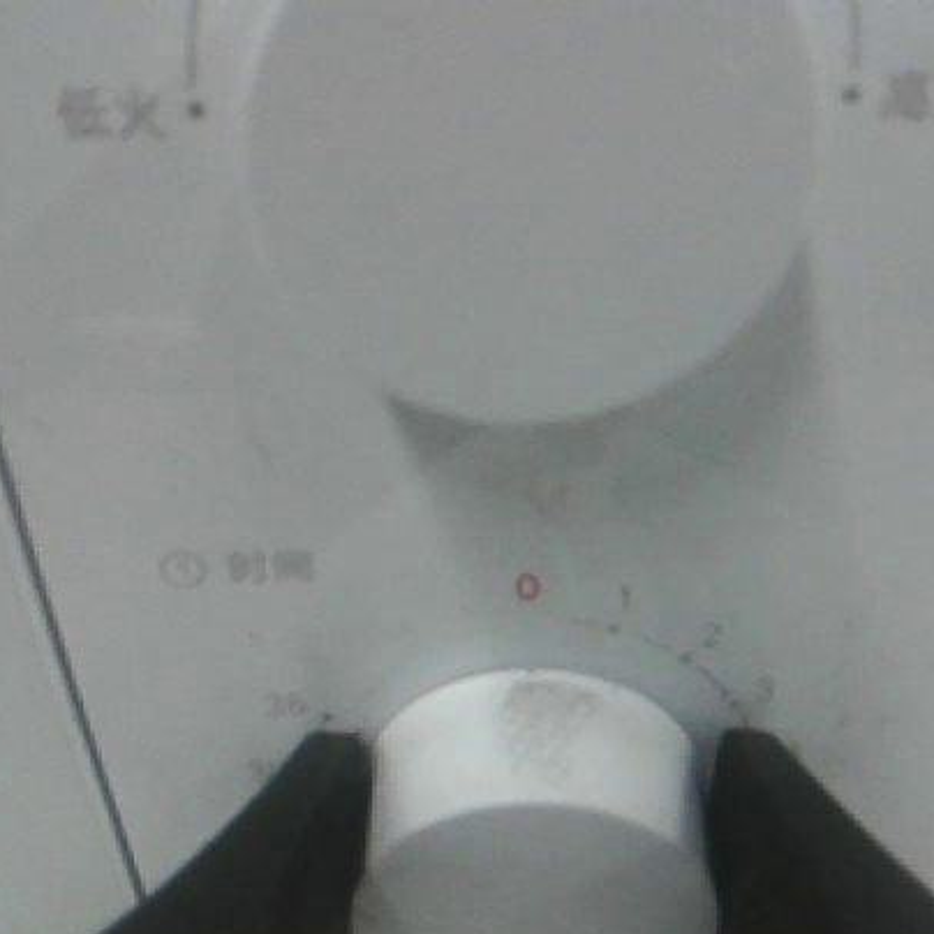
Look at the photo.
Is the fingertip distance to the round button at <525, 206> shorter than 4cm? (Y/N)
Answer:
N
